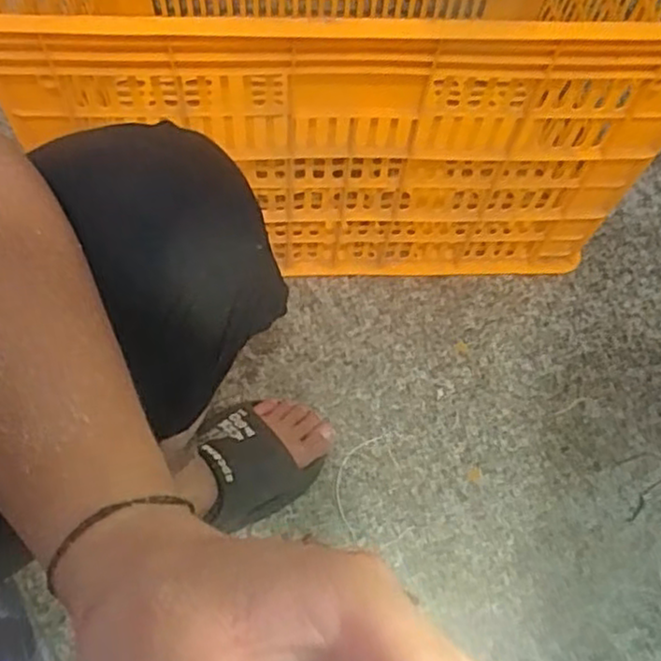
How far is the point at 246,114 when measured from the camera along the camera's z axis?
2.101 ft

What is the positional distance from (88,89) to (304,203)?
10.21 inches

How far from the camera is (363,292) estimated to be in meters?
0.91

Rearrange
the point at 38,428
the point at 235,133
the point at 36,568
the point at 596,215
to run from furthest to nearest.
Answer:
the point at 596,215
the point at 36,568
the point at 235,133
the point at 38,428

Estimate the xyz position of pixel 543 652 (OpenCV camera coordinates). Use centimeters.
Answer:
(22.2, 33.5, 75.4)

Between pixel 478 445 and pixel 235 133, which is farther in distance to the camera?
pixel 478 445

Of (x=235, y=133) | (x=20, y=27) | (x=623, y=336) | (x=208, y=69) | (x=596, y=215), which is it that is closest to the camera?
(x=20, y=27)

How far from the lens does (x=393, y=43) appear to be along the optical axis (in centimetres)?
56.0

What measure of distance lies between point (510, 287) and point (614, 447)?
234mm

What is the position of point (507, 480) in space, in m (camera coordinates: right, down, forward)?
(0.205, 0.172, 0.827)

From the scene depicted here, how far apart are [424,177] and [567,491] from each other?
39.7 cm

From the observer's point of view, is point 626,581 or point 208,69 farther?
point 626,581

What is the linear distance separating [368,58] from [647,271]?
562mm

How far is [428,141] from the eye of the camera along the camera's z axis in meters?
0.69

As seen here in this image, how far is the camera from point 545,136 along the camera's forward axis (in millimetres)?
688

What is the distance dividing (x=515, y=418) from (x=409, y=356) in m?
0.15

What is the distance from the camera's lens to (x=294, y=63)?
0.58m

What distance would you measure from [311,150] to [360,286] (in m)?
0.26

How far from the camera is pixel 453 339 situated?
89.3 cm

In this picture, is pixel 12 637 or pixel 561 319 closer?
pixel 12 637

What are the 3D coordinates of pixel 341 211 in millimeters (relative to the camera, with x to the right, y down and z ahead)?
(12, -136, 788)

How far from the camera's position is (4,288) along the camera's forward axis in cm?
25.0

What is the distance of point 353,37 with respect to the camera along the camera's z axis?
1.807ft
